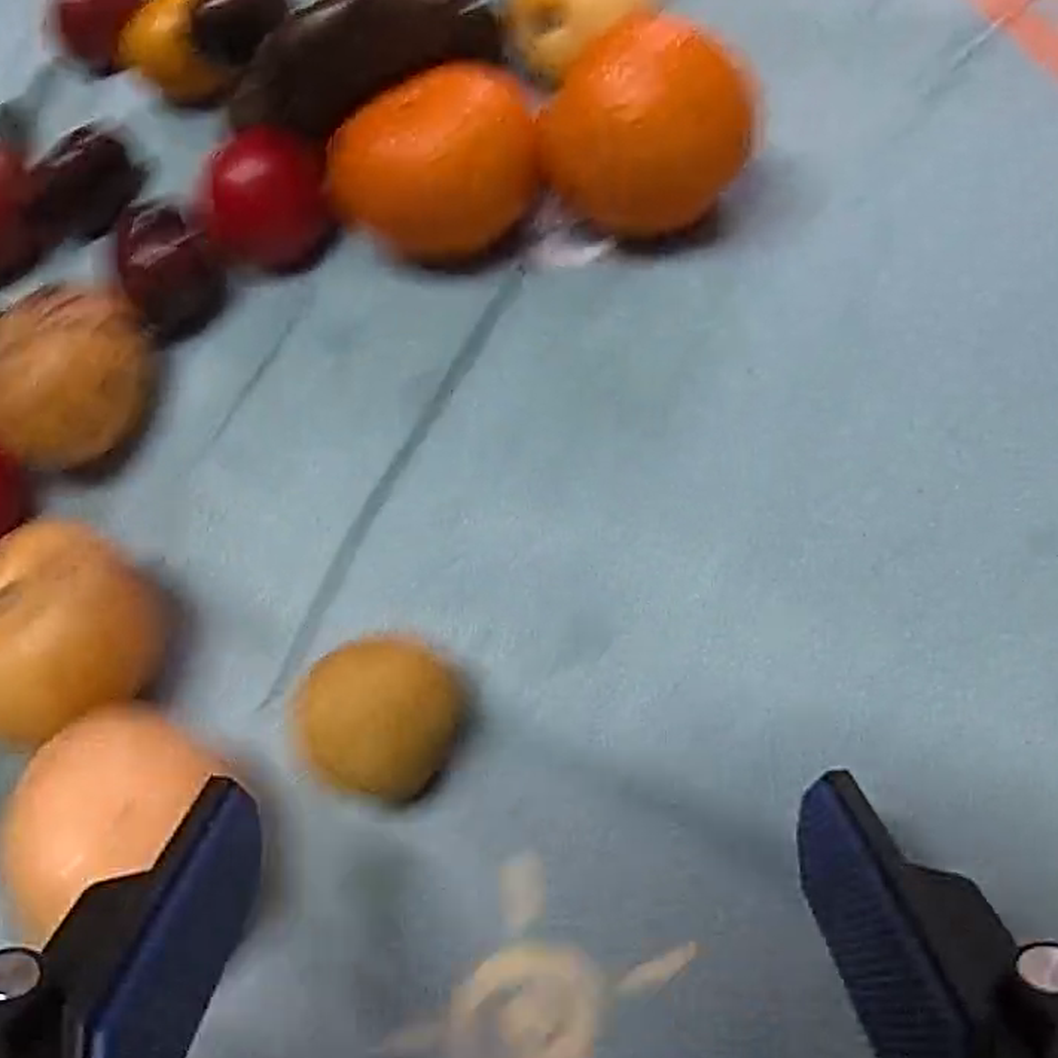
For the small tan fruit, the width is 3 cm.
In camera coordinates, the small tan fruit has a depth of 14 cm.
